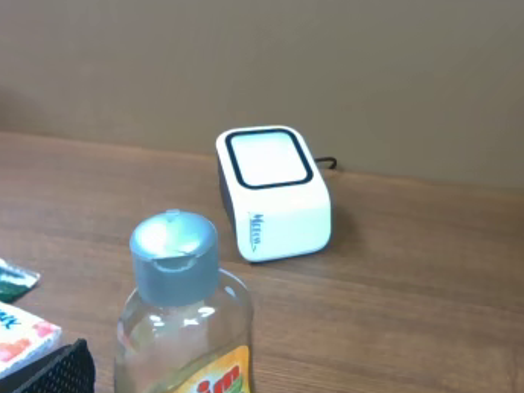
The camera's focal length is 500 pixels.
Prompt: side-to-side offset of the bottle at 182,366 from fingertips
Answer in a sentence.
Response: In the left-right direction, the bottle at 182,366 is displaced from the claw by 57 millimeters to the left.

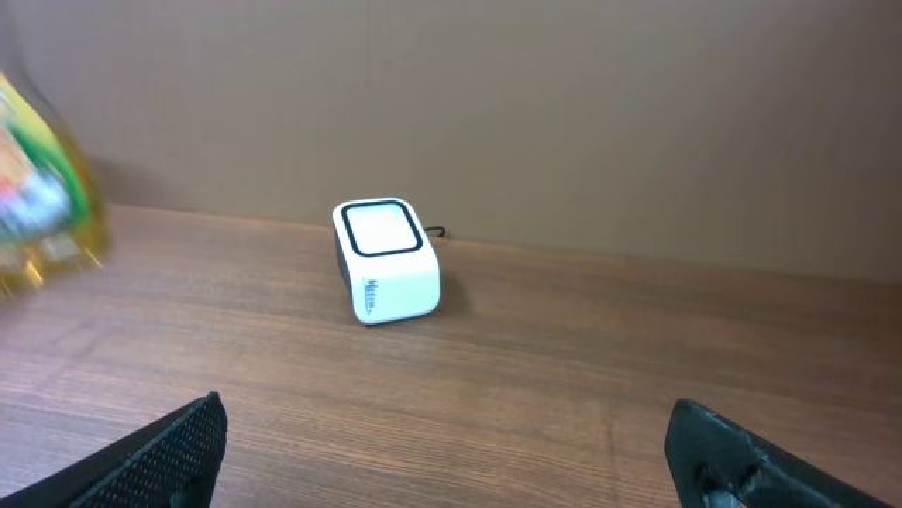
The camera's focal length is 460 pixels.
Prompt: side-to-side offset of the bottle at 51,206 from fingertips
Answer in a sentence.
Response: In the left-right direction, the bottle at 51,206 is displaced from the claw by 174 millimeters to the left.

